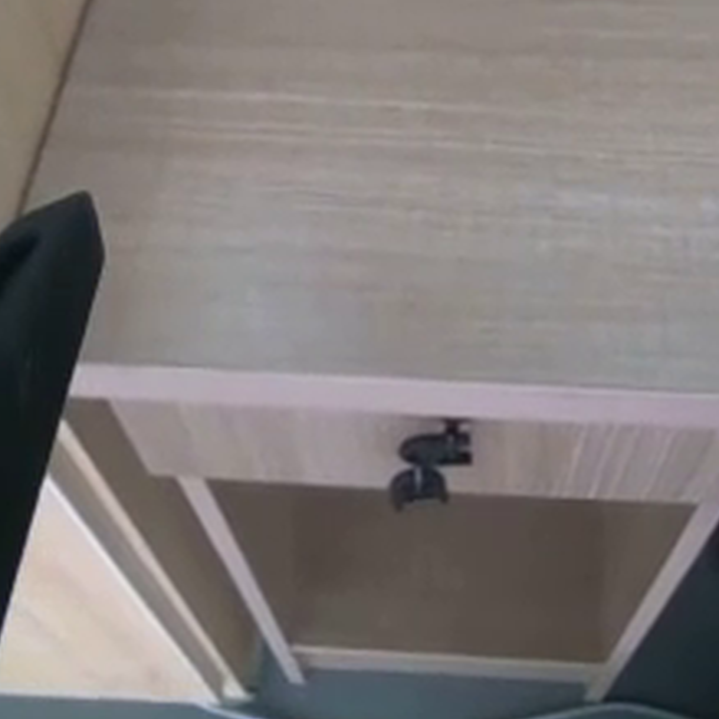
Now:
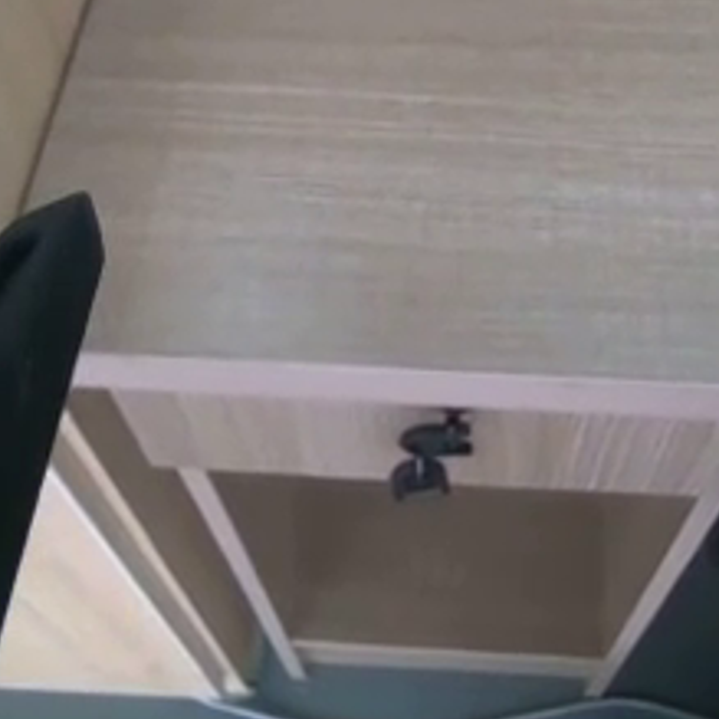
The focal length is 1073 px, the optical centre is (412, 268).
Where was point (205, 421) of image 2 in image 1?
[204, 431]
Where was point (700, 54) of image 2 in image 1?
[701, 61]
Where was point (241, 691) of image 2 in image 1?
[240, 696]
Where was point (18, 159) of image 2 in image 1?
[15, 167]
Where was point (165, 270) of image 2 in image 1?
[164, 280]
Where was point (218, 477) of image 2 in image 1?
[217, 486]
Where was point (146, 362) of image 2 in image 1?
[144, 373]
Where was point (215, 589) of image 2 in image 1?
[213, 594]
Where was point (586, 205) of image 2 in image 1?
[586, 214]
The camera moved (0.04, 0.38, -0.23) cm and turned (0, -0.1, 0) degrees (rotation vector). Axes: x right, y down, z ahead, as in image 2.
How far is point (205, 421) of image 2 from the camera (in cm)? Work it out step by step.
Same point in image 1: (204, 431)
Lens distortion: small
Corrected for the turn = (204, 431) rotated by (0, 0.1, 0) degrees = (206, 431)
Parallax in y = 431 - 421 = 10 px
Pixels from centre = 431 - 268 = 163 px
Depth = (focal length * move down - pixels from centre * move ahead) / parallax = (1073 * 0.38 - 163 * (-0.23)) / 10 = (407.74 - (-37.49)) / 10 = 445.23 / 10 = 44.5 cm
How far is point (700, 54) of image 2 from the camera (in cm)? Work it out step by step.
Same point in image 1: (701, 61)
Lens distortion: small
Corrected for the turn = (701, 61) rotated by (0, 0.1, 0) degrees = (703, 61)
Parallax in y = 61 - 54 = 7 px, too small to triangulate
Depth by eye: about 46.0 cm
